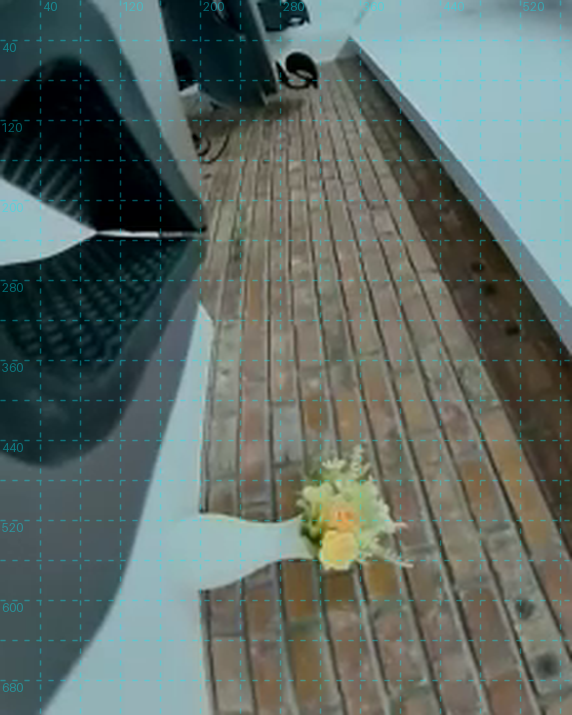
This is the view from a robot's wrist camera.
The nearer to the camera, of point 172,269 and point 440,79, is point 172,269.
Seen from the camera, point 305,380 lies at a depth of 76.9 cm.
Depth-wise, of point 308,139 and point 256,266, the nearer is point 256,266.
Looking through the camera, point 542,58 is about 108.5 cm away.
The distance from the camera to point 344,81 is 175.6 cm.
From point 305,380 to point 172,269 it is 67.4 cm.
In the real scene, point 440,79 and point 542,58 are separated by 52.7 cm, point to point.
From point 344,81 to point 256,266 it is 146.9 cm.
